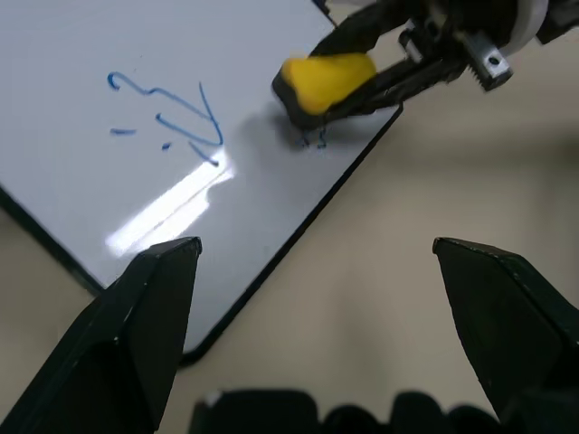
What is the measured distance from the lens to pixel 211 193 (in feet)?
0.60

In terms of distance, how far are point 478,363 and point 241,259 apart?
119 millimetres

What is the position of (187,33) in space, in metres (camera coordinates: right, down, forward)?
(-0.061, -0.113, 0.216)

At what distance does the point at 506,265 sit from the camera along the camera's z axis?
0.239ft

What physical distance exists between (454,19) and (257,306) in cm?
17.2

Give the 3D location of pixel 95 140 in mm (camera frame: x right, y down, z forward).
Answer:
(-88, -36, 163)

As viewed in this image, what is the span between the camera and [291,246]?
19.8 centimetres

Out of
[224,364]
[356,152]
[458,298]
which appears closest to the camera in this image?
[458,298]

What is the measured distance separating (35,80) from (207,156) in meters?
0.08

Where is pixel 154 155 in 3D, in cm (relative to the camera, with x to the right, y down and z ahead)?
(-6.6, -3.1, 17.5)

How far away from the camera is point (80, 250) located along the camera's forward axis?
0.14m

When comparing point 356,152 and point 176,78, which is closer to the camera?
point 176,78

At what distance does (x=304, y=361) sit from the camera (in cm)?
15.3

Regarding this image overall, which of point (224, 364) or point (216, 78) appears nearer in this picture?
point (224, 364)

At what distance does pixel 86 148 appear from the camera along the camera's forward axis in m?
0.16

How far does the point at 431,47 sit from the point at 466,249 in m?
0.15

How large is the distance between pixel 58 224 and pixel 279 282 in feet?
0.33

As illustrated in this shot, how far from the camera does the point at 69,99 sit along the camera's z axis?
0.16 m

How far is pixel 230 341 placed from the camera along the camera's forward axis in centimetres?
15.9

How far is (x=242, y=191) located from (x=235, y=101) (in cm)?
6.0

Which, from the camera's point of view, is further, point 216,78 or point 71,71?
point 216,78

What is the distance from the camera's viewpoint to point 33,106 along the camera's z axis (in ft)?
0.51

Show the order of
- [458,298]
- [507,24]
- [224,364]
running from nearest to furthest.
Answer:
[458,298] → [224,364] → [507,24]
